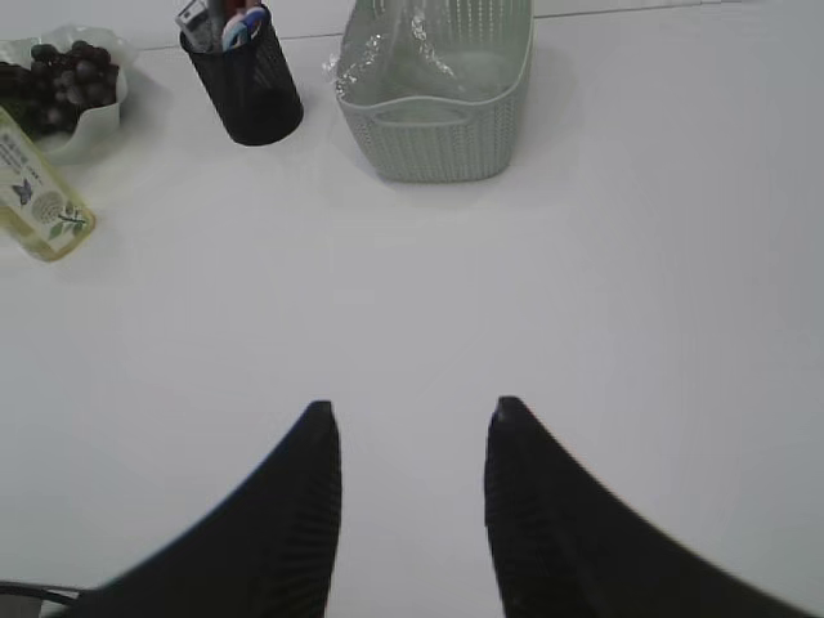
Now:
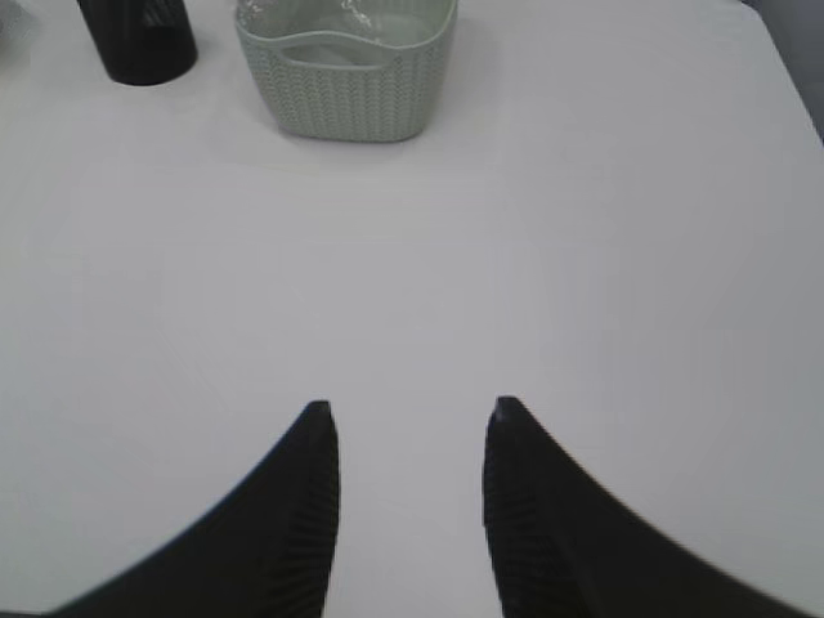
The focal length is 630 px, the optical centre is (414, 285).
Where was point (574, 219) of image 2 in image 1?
[657, 243]
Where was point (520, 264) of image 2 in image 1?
[605, 291]
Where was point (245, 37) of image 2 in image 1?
[344, 106]
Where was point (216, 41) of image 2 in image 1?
[319, 97]
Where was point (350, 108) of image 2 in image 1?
[439, 156]
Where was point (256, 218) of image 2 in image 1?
[363, 261]
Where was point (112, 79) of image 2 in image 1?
[234, 140]
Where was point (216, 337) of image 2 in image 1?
[337, 372]
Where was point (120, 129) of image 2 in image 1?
[244, 187]
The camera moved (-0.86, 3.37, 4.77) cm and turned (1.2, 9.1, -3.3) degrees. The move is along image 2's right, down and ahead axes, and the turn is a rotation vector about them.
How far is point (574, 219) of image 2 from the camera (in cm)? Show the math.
In image 1: (657, 243)
Lens distortion: small
Without the rotation = (657, 243) rotated by (-1.2, -9.1, 3.3) degrees = (549, 268)
Shift in y = 268 - 219 = 49 px
Pixels from centre = 268 - 285 = -17 px
Depth = (focal length * move down - pixels from centre * move ahead) / shift = (630 * 3.37 - (-17) * 4.77) / 49 = (2123.1 - (-81.09)) / 49 = 2204.19 / 49 = 45.0 cm
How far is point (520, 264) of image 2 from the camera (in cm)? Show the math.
In image 1: (605, 291)
Lens distortion: small
Without the rotation = (605, 291) rotated by (-1.2, -9.1, 3.3) degrees = (499, 312)
Shift in y = 312 - 264 = 48 px
Pixels from centre = 312 - 285 = 27 px
Depth = (focal length * move down - pixels from centre * move ahead) / shift = (630 * 3.37 - 27 * 4.77) / 48 = (2123.1 - 128.79) / 48 = 1994.31 / 48 = 41.5 cm
